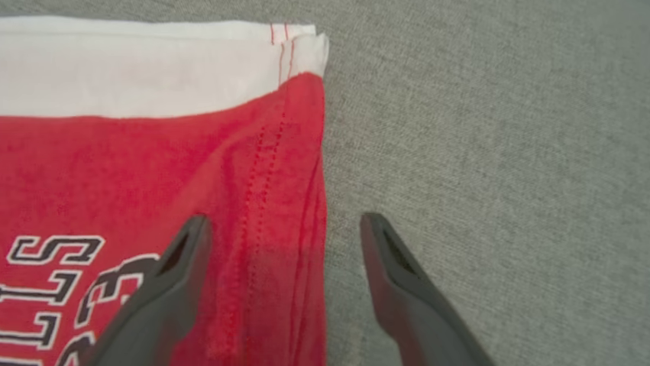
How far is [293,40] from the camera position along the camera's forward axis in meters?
0.136

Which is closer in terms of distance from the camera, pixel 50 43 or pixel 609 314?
pixel 50 43

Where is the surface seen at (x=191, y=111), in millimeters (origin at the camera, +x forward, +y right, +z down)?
(126, -46, -25)

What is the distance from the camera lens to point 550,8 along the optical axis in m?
0.187

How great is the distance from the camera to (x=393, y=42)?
159 mm

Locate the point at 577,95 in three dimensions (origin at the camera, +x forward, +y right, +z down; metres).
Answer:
(0.171, 0.103, -0.036)

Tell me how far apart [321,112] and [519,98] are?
0.287ft

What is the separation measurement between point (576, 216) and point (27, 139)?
19.5cm

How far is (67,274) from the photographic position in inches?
3.96

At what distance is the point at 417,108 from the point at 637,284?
102 mm

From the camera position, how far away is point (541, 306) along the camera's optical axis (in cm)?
13.9

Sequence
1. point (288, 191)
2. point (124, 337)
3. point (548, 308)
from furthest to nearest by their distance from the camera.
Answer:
point (548, 308) > point (288, 191) > point (124, 337)

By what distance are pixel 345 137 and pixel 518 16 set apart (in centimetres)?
10.4

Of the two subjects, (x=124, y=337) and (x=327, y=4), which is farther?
(x=327, y=4)

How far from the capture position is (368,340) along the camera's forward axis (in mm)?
123

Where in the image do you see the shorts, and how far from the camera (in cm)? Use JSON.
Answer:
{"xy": [12, 181], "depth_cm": 10.5}

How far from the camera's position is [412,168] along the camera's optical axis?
14.3 centimetres

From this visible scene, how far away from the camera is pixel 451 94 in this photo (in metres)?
0.157
